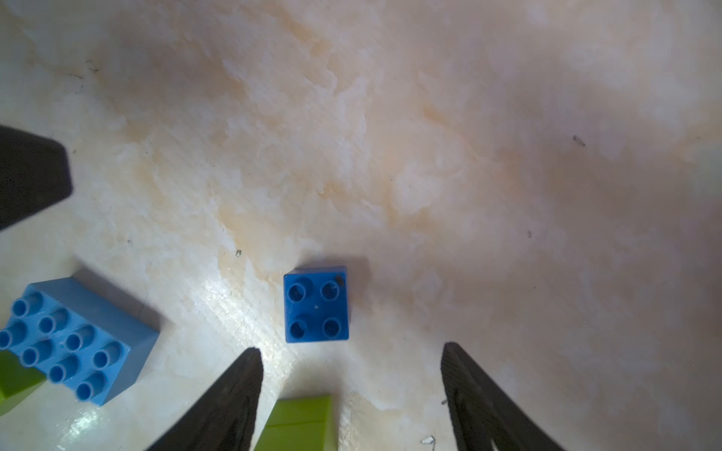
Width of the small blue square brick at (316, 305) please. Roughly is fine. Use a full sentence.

For the small blue square brick at (316, 305), the width is 31 mm.

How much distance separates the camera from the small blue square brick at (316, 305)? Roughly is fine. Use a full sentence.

The estimated depth of the small blue square brick at (316, 305) from the camera is 125 mm.

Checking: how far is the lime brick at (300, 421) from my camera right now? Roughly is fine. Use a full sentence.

From the viewpoint of this photo, the lime brick at (300, 421) is 123 mm away.

